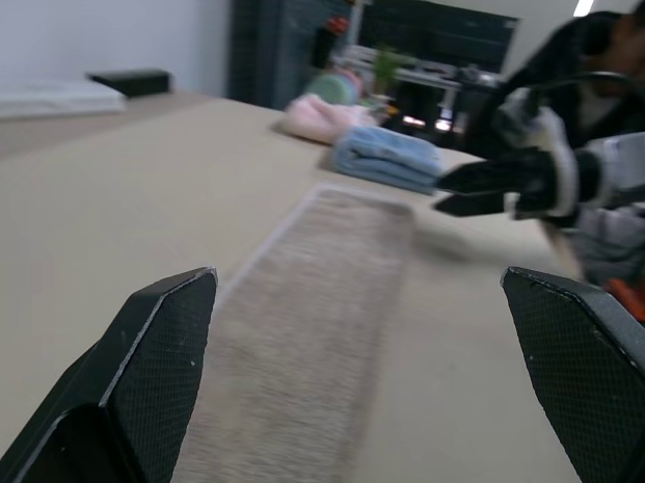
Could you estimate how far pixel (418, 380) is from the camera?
Approximately 23.4 cm.
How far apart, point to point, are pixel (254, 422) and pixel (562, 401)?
I'd say 14.6 cm.
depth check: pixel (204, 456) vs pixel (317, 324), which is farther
My answer is pixel (317, 324).
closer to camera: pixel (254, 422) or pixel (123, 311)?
Should be pixel (123, 311).
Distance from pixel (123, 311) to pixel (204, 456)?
Around 12.6 cm, point to point.
